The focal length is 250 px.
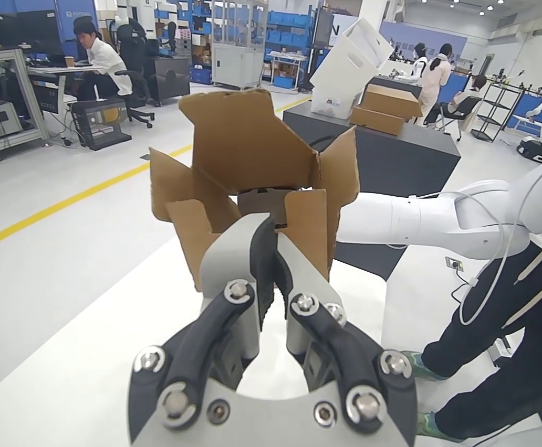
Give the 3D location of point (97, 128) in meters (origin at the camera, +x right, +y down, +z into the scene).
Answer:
(-1.784, -0.982, 2.555)

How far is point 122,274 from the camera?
1406 millimetres

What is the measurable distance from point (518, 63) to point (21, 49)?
8.642m

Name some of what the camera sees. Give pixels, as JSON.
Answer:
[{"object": "carton", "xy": [253, 152]}]

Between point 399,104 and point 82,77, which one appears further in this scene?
point 82,77

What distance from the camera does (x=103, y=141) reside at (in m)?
2.632

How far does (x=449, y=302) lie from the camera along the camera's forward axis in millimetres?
1519

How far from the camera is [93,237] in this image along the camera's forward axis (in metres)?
1.604

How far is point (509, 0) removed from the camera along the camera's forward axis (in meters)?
5.239

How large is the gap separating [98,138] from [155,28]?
265.9 cm

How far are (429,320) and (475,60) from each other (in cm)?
762.0

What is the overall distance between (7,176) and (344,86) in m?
2.749

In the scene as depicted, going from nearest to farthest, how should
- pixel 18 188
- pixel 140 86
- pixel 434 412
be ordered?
pixel 434 412
pixel 18 188
pixel 140 86

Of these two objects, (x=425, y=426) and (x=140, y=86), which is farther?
(x=140, y=86)

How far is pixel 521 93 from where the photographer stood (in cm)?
484.1

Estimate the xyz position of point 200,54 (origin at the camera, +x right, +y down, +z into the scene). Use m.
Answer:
(-1.867, -4.473, 6.695)

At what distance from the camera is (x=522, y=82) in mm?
5165

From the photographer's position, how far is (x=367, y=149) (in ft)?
3.470
